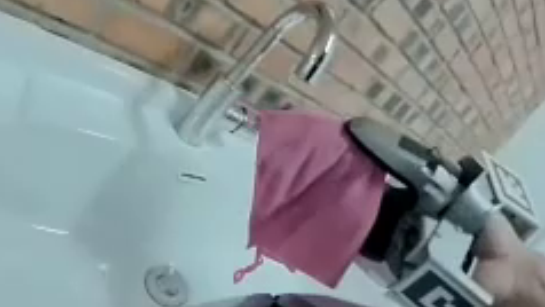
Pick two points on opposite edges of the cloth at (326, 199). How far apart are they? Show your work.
Actual span ≈ 10.7 cm
Edges: (253, 194), (381, 204)
Apparent span = sqrt((381 - 253)^2 + (204 - 194)^2) = 128 px
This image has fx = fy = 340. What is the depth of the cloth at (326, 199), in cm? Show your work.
Distance = focal length * actual span / apparent span = 340 * 10.7 / 128 = 28.4 cm
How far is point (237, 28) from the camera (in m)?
0.51
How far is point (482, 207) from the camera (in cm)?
24.9
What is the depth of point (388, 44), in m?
0.66
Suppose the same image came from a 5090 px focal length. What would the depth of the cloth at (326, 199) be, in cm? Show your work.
Distance = focal length * actual span / apparent span = 5090 * 10.7 / 128 = 425.5 cm
